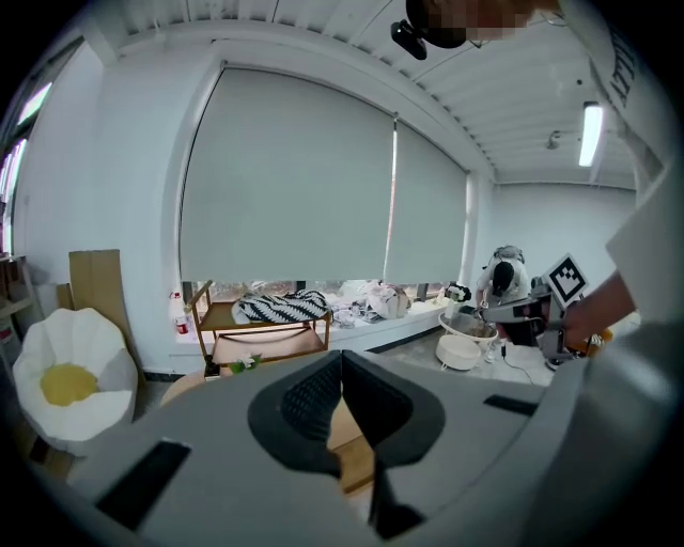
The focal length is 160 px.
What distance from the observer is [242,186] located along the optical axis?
0.926m

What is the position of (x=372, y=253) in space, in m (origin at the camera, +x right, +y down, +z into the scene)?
(0.304, -0.171, 1.482)

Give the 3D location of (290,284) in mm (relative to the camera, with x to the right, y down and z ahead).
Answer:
(-426, 109, 1354)

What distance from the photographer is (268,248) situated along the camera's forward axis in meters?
1.093

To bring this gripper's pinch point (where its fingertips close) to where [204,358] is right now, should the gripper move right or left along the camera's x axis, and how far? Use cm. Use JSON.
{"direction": "left", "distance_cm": 56.4}

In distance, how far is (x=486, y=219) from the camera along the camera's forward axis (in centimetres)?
204.9

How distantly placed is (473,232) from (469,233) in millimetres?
70

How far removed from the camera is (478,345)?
1.303 meters

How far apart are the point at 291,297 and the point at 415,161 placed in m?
1.865

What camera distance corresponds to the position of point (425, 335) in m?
1.884

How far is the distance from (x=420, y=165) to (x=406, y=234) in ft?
2.808

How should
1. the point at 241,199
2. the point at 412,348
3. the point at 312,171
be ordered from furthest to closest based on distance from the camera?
the point at 412,348 → the point at 312,171 → the point at 241,199

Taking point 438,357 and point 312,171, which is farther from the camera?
point 438,357

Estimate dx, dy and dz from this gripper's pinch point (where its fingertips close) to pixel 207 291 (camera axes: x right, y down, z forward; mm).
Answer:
(-748, 54, 650)

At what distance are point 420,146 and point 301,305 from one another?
210.2cm

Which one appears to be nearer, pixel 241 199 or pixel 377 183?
pixel 241 199

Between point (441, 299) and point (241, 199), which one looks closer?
point (241, 199)

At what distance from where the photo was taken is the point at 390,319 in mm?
1485

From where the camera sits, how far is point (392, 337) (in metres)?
1.575

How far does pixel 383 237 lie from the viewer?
1.498m

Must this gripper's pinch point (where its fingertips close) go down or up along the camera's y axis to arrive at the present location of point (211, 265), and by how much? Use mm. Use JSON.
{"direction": "up", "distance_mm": 98}

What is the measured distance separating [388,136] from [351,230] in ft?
3.564

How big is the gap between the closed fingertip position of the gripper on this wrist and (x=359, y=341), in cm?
140.7

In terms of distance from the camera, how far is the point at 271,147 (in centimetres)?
94.2

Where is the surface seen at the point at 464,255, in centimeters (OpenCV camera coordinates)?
(200.6, -26.1, 222.9)

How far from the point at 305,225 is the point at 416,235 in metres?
1.222

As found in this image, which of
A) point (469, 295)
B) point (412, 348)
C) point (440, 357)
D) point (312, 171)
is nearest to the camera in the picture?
point (312, 171)
